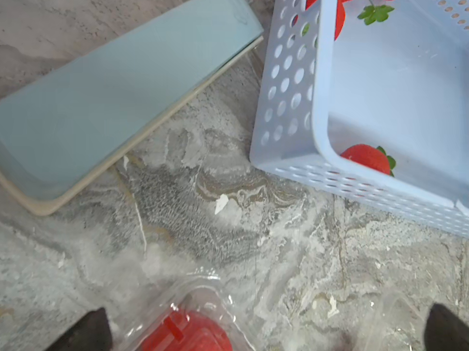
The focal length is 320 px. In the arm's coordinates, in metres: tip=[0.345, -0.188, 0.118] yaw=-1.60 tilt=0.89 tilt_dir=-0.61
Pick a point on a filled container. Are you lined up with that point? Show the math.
Filled container: at (202, 292)
Spot straight below the gripper: (159, 275)
Error right in the image ≈ 0.025 m
Error up in the image ≈ -0.011 m
Image right, in the arm's axes = (cos(yaw), sin(yaw)) = (cos(-1.60), sin(-1.60)) = (-0.029, -1.000)
Image up, in the arm's axes = (-sin(yaw), cos(yaw)) = (1.000, -0.029)
Move = error right × image right + error up × image up = 0.025 × (-0.029, -1.000) + (-0.011) × (1.000, -0.029) = (-0.012, -0.025) m
New position = tip + move = (0.345, -0.188) + (-0.012, -0.025) = (0.333, -0.213) m
Length of the move = √((-0.012)² + (-0.025)²) = 0.028 m
Lined up (within 0.02 m)? 0.028 ≥ 0.02, so no
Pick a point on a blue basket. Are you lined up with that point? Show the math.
Blue basket: at (292, 42)
Spot straight below the gripper: (159, 275)
Error right in the image ≈ 0.061 m
Error up in the image ≈ 0.131 m
Image right, in the arm's axes = (cos(yaw), sin(yaw)) = (cos(-1.60), sin(-1.60)) = (-0.029, -1.000)
Image up, in the arm's axes = (-sin(yaw), cos(yaw)) = (1.000, -0.029)
Move = error right × image right + error up × image up = 0.061 × (-0.029, -1.000) + 0.131 × (1.000, -0.029) = (0.129, -0.065) m
New position = tip + move = (0.345, -0.188) + (0.129, -0.065) = (0.474, -0.253) m
Length of the move = √(0.129² + (-0.065)²) = 0.144 m
Lined up (within 0.02 m)? 0.144 ≥ 0.02, so no
